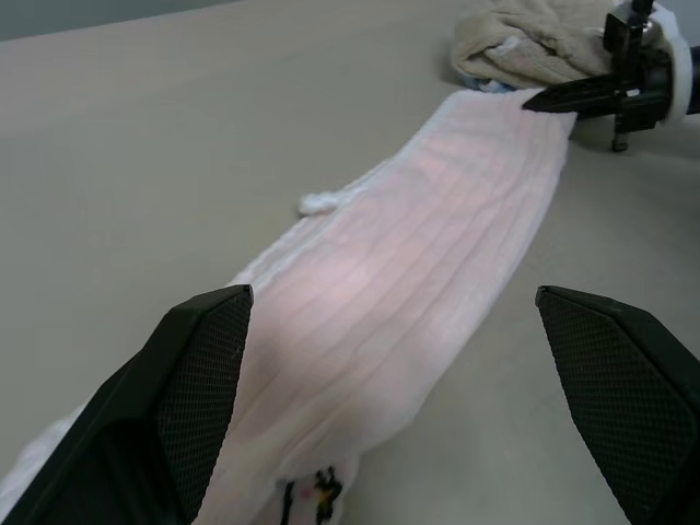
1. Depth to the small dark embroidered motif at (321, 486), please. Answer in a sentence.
From where the picture was taken, the small dark embroidered motif at (321, 486) is about 16.3 centimetres away.
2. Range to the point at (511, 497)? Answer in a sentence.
In camera coordinates, the point at (511, 497) has a depth of 16.8 centimetres.
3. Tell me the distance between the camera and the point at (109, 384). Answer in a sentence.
From the lens, the point at (109, 384) is about 6.4 centimetres away.
